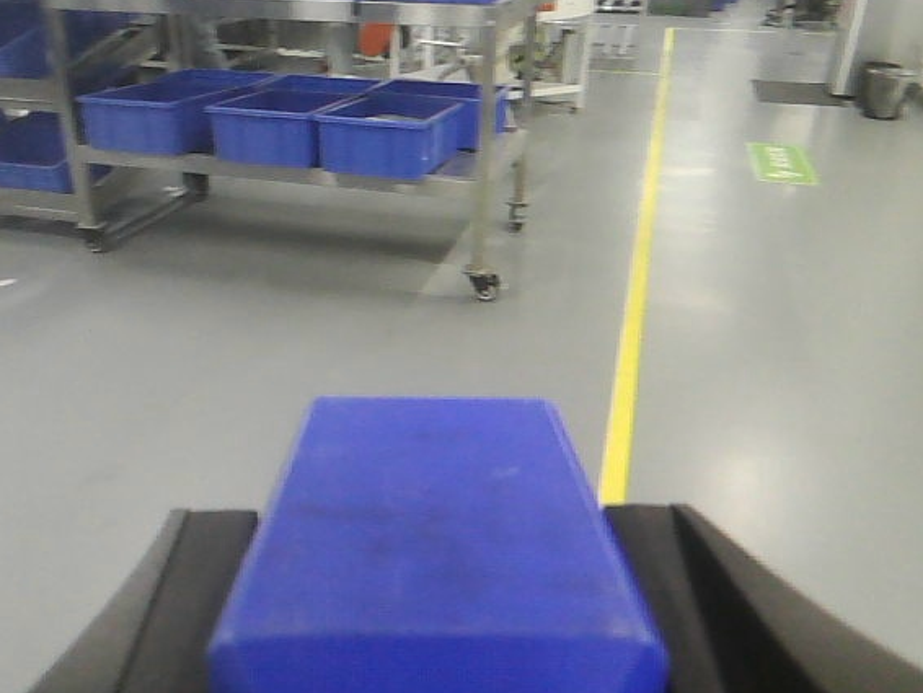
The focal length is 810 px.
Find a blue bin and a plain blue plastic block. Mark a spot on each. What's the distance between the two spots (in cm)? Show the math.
Blue bin: at (157, 116), depth ≈ 254.0 cm
Plain blue plastic block: at (436, 604), depth ≈ 8.0 cm
Offset in the image plane ≈ 113.4 cm
Depth offset = 254.0 - 8.0 = 246.0 cm
Straight-line distance = √(offset in the image plane² + depth offset²) = √(113.4² + 246.0²) = 270.9 cm
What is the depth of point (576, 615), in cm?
7.8
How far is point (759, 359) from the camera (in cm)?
224.2
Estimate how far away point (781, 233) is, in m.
3.097
